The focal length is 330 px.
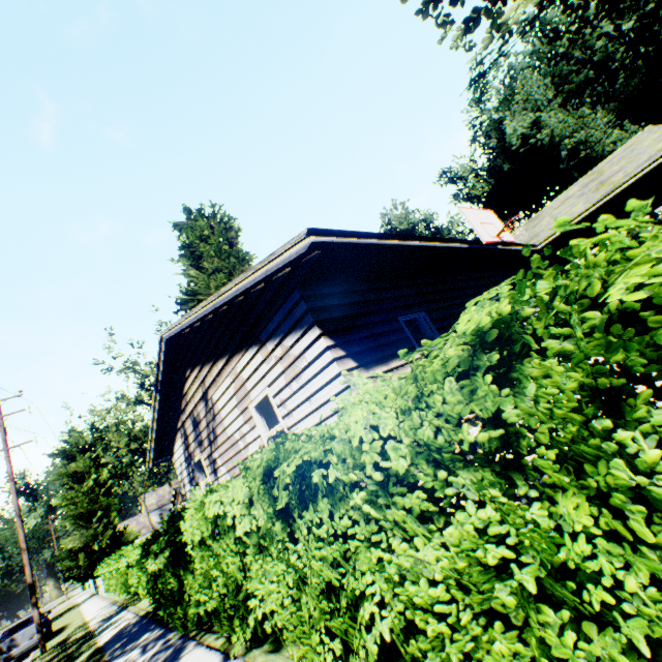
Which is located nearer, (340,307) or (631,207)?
(631,207)

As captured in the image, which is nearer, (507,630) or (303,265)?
(507,630)

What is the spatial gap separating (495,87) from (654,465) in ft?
106

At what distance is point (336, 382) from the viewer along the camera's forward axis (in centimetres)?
517

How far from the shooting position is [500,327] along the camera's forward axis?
155 cm

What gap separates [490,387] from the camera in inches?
58.9

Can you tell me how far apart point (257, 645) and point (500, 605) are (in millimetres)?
4680

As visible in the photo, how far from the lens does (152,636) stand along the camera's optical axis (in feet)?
25.7

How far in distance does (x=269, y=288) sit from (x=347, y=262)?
1528mm

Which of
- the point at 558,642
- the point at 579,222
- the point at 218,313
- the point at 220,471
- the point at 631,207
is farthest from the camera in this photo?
the point at 579,222

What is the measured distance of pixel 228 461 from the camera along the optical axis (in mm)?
8672

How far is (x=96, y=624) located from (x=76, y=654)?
14.9ft

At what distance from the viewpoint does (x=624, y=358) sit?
54.6 inches

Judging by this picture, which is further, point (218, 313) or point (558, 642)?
point (218, 313)

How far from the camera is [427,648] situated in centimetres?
228

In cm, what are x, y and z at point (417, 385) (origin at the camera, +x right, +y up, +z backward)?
(55, -34, -209)

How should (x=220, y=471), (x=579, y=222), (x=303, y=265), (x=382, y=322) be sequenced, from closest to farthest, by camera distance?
(x=303, y=265) < (x=382, y=322) < (x=220, y=471) < (x=579, y=222)

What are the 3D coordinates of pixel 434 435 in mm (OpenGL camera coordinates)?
(713, -720, -2271)

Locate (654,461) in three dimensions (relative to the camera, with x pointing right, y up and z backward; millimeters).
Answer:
(1160, -469, -1188)

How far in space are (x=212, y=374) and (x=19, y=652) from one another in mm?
19014

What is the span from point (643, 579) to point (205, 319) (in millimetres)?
8354

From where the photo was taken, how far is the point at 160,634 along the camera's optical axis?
766 cm

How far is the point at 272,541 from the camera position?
3.81 metres
